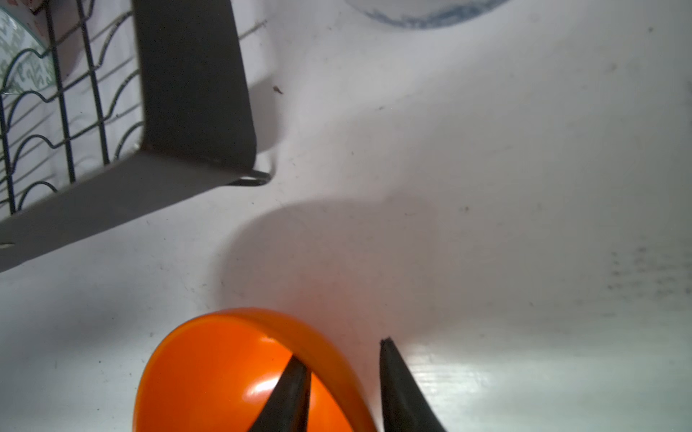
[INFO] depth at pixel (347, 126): 13.1 cm.
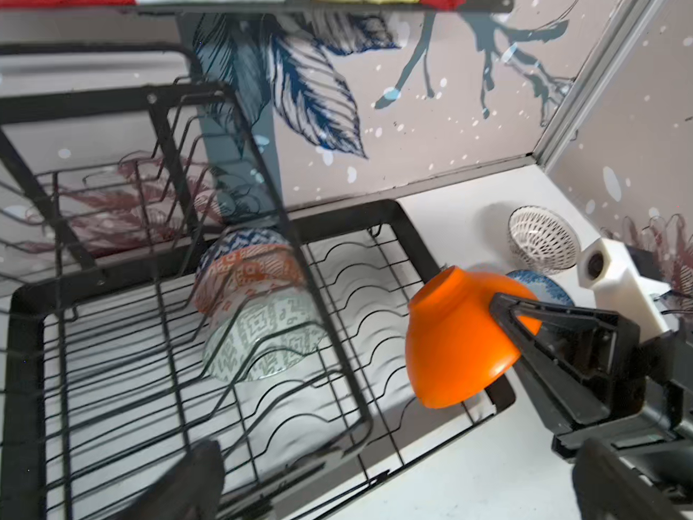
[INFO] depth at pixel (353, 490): 36.5 cm.
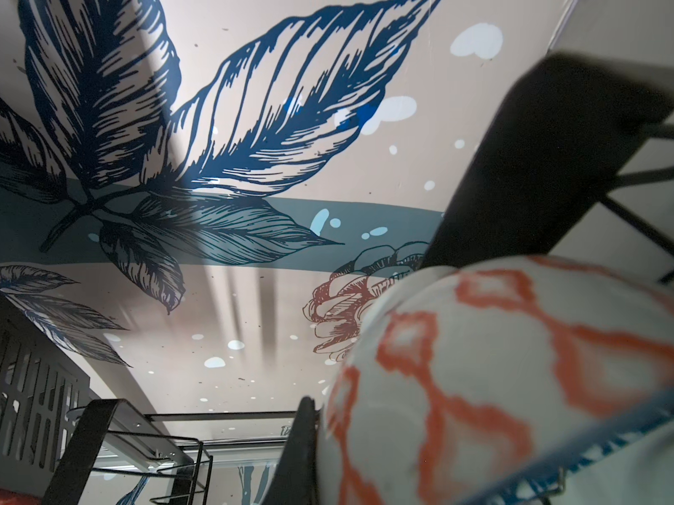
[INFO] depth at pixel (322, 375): 46.4 cm.
